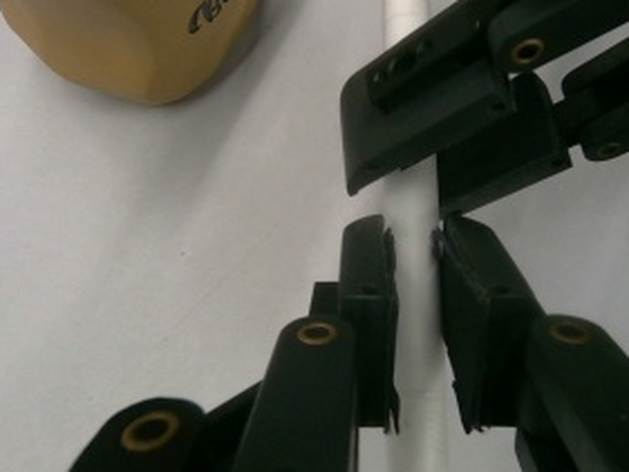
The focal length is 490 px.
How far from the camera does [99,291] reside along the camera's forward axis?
0.163 meters

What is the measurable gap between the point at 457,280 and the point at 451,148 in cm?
4.7

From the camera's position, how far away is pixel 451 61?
8.5 cm

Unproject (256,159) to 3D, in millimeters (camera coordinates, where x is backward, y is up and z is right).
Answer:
(-170, 26, -20)

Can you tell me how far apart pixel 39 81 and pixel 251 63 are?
0.073 meters

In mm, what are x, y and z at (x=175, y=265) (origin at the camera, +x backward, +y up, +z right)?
(-165, -9, -45)

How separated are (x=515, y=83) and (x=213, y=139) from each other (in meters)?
0.103

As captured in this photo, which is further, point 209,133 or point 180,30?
point 209,133

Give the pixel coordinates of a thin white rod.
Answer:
(408,27)

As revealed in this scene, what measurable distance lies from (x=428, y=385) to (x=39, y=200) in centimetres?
14.4

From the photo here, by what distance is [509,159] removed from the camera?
0.343 feet

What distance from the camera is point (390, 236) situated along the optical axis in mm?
92

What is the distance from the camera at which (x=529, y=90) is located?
0.342ft

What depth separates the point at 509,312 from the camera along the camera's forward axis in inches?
2.74

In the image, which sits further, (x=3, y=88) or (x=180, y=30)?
(x=3, y=88)

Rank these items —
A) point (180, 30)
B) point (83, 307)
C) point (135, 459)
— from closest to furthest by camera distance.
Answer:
point (135, 459)
point (180, 30)
point (83, 307)

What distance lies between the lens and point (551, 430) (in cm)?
6.3

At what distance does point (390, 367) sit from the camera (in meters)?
0.075
